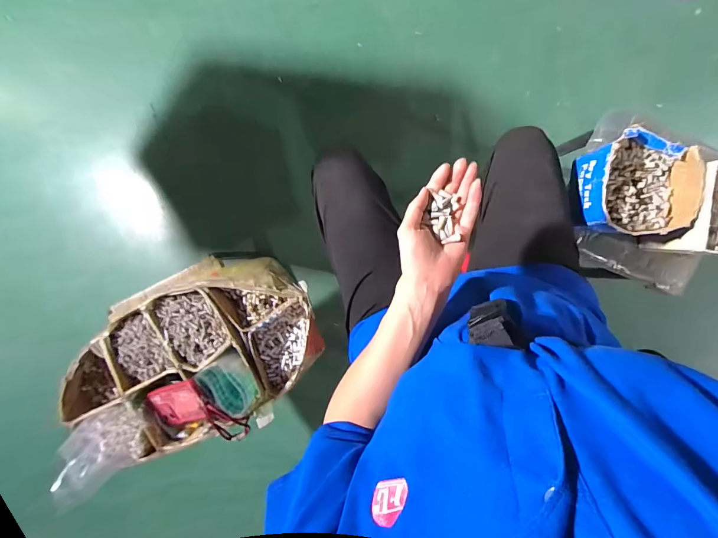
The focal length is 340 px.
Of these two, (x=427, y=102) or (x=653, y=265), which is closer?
(x=653, y=265)

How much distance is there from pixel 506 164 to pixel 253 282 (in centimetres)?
51.9

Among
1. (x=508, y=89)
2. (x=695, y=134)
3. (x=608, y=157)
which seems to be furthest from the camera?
(x=695, y=134)

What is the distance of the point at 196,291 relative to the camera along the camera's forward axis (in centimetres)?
66.8

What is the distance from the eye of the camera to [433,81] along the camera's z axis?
41.26 inches

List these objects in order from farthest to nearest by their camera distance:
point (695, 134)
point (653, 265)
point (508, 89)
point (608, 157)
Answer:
point (695, 134) → point (508, 89) → point (653, 265) → point (608, 157)

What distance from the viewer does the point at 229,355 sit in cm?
66.7

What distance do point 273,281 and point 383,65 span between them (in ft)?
2.618

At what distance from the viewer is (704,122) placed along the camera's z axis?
1088 mm

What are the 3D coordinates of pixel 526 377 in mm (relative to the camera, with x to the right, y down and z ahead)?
(125, 81, 257)

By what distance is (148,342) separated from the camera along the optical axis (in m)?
0.675

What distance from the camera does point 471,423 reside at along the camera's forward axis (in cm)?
23.9

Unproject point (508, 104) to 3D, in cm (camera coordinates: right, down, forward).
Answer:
(44.1, -48.8, 101.8)

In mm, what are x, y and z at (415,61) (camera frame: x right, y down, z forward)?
(175, -637, 1056)

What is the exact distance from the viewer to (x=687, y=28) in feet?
3.306

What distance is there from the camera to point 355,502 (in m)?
0.250

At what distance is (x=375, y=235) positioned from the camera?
1.916ft

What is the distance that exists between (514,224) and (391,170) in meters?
0.633

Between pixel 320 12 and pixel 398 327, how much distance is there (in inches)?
44.77

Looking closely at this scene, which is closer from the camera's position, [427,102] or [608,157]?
[608,157]

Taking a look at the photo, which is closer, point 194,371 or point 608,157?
point 608,157

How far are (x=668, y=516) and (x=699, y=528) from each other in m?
0.011

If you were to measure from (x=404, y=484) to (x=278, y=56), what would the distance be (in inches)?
49.47
